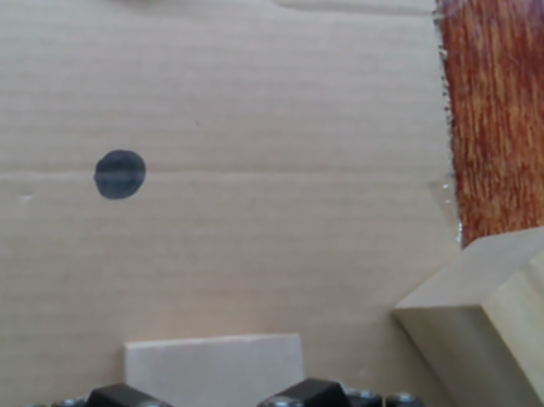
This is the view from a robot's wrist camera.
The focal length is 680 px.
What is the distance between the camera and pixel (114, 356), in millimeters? Maybe 271 mm.
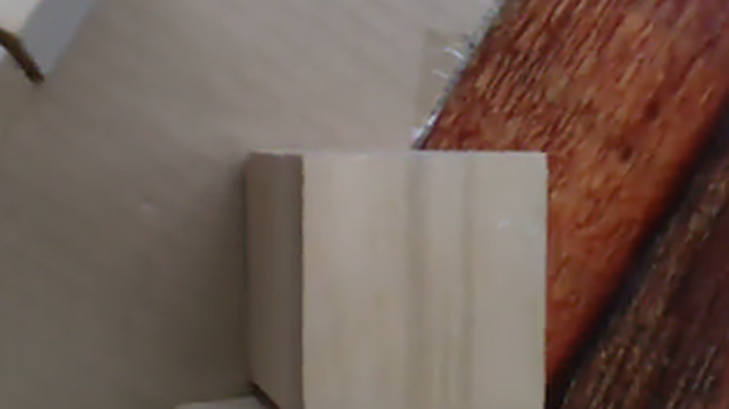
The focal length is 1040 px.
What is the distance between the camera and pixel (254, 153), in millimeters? Maybe 266 mm.
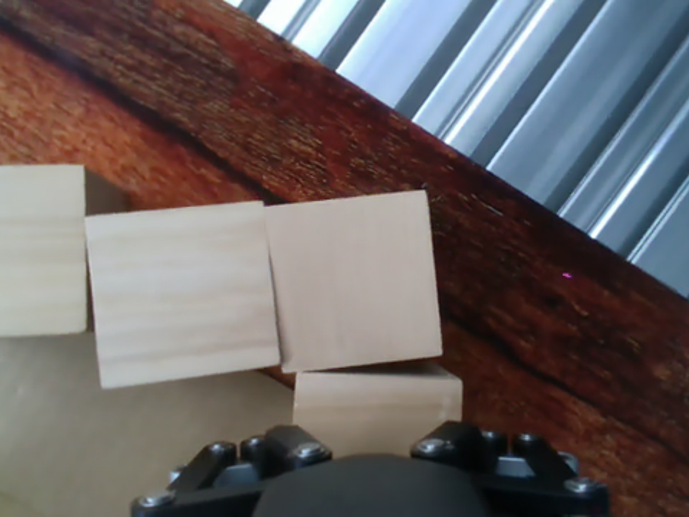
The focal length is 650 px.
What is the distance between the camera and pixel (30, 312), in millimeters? Maybe 224 mm.
